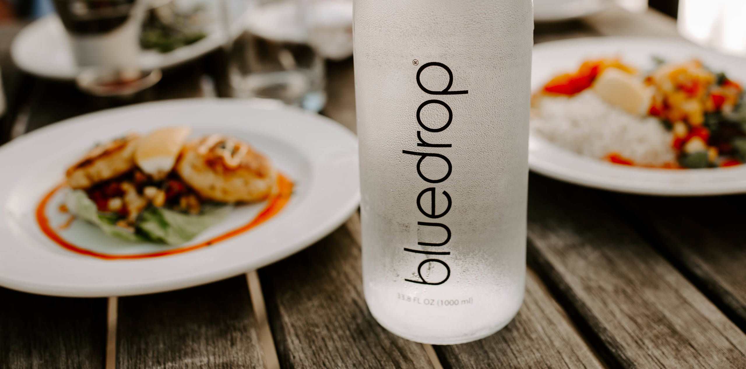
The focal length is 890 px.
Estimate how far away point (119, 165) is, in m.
0.62
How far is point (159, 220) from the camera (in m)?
0.58
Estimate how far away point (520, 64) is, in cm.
43.4
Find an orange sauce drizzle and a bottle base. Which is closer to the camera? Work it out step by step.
Orange sauce drizzle: at (260, 219), depth ≈ 61.6 cm
Bottle base: at (450, 339), depth ≈ 47.3 cm
Comparison: 47.3 < 61.6
Closer to the camera: bottle base
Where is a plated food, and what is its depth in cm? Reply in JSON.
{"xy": [164, 185], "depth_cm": 62.9}
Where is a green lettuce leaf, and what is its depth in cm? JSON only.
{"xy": [148, 221], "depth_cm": 58.0}
